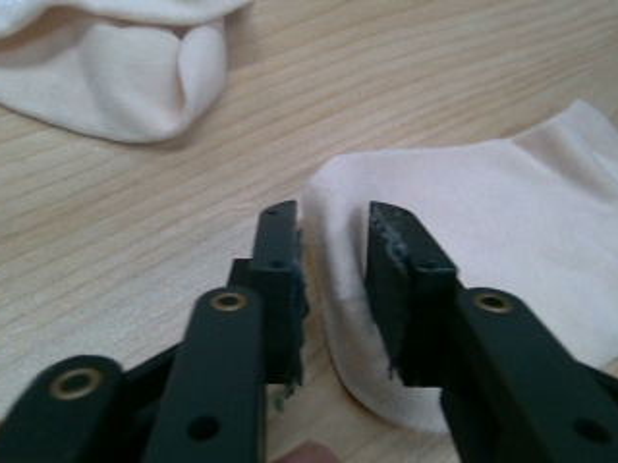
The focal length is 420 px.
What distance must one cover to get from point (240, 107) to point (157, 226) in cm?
5.3

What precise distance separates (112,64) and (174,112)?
2.2 centimetres

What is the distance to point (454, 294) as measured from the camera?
7.5 centimetres

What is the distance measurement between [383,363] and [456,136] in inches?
4.03

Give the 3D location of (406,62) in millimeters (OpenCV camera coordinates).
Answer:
(40, -70, 175)

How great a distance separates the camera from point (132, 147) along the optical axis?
12.2 cm

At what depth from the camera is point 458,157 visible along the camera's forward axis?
0.479 ft

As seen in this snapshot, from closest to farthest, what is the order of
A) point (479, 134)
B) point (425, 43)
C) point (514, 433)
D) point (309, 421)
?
point (514, 433), point (309, 421), point (479, 134), point (425, 43)

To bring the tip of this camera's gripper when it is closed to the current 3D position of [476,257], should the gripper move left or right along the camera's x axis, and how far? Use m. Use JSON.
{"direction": "right", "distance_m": 0.041}

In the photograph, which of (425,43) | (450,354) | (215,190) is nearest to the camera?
(450,354)

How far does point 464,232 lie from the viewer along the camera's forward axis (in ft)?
0.401

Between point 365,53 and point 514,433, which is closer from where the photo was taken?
point 514,433

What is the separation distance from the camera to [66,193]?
109 mm

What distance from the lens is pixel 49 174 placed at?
4.36 inches

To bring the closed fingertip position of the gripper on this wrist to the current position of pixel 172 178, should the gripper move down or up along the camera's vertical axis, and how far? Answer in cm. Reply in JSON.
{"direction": "up", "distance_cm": 2.3}

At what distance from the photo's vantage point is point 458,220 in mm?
125

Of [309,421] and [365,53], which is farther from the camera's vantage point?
[365,53]

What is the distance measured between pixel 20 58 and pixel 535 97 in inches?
7.72

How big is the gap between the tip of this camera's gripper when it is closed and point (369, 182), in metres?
0.026

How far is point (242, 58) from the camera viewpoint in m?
0.152

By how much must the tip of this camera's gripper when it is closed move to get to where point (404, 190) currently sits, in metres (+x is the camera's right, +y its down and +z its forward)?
(0.023, -0.020, 0.012)

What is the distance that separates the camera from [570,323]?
0.365ft

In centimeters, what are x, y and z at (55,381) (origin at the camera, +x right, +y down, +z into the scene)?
(-3.5, 2.1, 5.6)

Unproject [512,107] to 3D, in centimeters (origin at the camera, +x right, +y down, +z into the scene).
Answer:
(8.5, -5.2, 17.8)

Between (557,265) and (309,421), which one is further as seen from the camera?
(557,265)

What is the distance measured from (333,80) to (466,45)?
3.01 inches
